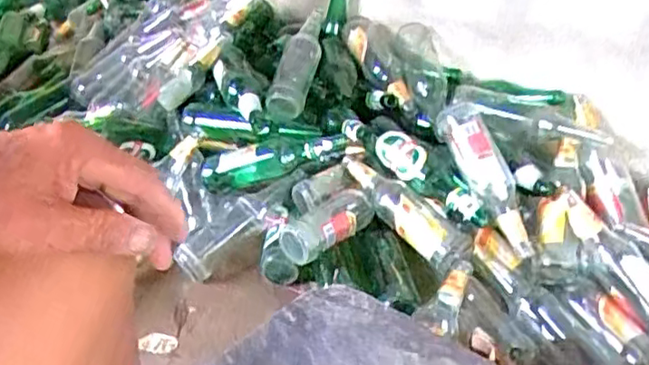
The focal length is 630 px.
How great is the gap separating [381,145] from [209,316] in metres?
0.399

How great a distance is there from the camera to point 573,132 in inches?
40.77

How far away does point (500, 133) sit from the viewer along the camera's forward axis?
1007mm

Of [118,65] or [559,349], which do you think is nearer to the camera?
[559,349]

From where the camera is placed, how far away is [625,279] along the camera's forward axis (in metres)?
0.969

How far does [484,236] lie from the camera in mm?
1000

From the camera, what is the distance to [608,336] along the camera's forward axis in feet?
2.972

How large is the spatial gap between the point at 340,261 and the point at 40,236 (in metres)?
0.758

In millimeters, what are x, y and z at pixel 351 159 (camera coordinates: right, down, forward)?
(47, -41, 1107)

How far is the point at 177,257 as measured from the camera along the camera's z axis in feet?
3.461

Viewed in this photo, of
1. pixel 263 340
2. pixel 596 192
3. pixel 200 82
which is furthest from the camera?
pixel 200 82

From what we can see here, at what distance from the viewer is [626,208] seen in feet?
3.319

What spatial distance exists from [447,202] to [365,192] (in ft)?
0.437

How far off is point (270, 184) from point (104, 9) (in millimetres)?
779

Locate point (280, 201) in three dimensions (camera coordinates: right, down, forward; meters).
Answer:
(-0.078, 0.033, 1.119)

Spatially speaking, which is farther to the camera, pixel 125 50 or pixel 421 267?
pixel 125 50

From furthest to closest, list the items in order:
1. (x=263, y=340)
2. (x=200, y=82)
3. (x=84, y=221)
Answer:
(x=200, y=82) → (x=263, y=340) → (x=84, y=221)

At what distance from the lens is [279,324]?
73.6 centimetres

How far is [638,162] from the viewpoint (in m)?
1.056

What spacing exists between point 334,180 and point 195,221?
265 millimetres

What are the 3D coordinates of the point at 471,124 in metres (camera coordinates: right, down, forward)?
(0.226, -0.088, 0.964)

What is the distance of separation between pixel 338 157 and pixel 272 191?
134 millimetres

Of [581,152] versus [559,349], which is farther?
[581,152]
